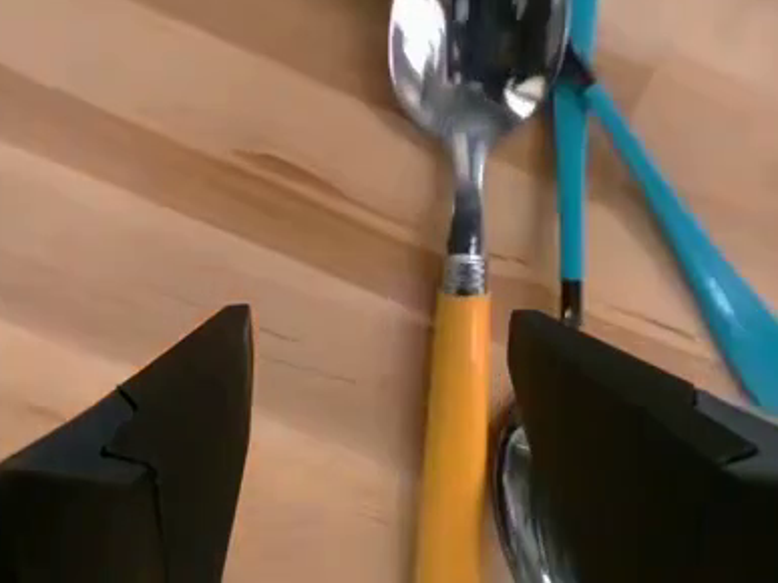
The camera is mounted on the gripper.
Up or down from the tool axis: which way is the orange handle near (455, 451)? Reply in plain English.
For pointing at the orange handle near (455, 451), the required vertical shift in the gripper's own frame is down.
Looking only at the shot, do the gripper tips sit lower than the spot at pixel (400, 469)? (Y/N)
N.
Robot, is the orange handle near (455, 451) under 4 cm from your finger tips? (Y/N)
N.
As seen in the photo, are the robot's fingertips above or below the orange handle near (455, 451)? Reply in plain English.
In the photo, the robot's fingertips are above the orange handle near (455, 451).
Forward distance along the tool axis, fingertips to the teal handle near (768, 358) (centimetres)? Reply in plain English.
The remaining forward travel before the fingers are even with the teal handle near (768, 358) is 5.7 cm.
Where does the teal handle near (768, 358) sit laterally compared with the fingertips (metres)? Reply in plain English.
The left/right gap between the gripper fingers and the teal handle near (768, 358) measures 0.108 m to the right.
